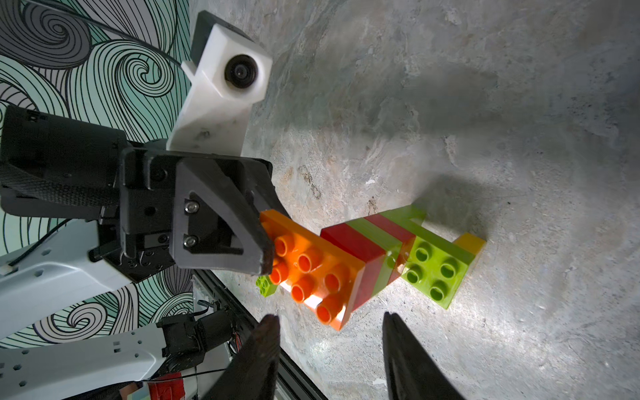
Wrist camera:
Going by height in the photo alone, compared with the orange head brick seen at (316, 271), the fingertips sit lower.
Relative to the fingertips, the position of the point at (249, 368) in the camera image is lower.
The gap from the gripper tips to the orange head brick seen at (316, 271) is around 2.1 centimeters.
